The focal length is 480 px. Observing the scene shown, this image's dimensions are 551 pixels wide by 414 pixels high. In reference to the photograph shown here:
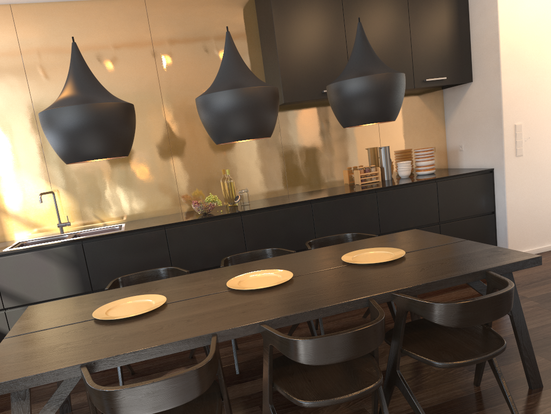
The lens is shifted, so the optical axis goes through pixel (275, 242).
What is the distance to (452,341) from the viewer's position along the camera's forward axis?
2.16 meters

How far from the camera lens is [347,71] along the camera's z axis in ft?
7.99

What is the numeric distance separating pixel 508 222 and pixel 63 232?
13.4 feet

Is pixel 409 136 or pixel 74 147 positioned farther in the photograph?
pixel 409 136

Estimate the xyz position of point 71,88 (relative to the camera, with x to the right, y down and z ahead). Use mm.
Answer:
(-879, -666, 2053)

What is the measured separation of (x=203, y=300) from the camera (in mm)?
2331

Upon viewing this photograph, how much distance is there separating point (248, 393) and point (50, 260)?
6.23 ft

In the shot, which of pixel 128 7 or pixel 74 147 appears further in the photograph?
pixel 128 7

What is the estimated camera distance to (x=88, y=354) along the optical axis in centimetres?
183

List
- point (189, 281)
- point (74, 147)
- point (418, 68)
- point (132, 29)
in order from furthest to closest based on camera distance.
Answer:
1. point (418, 68)
2. point (132, 29)
3. point (189, 281)
4. point (74, 147)

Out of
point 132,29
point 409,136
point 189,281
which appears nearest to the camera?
point 189,281

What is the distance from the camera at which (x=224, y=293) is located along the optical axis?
240 centimetres

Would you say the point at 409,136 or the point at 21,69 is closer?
the point at 21,69

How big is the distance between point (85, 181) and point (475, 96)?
377 centimetres

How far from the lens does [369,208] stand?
428cm

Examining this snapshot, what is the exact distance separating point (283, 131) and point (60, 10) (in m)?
2.17

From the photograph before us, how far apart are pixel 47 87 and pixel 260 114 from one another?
2714mm

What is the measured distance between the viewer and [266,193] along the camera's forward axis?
4.72 m

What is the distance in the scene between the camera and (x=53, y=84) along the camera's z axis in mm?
4047

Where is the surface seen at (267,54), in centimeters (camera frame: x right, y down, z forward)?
(-8, -172, 435)

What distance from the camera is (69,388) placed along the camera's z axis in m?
1.83

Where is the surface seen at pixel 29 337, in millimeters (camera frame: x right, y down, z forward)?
(-1107, 424, 2141)

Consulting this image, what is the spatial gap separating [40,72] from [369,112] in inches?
120
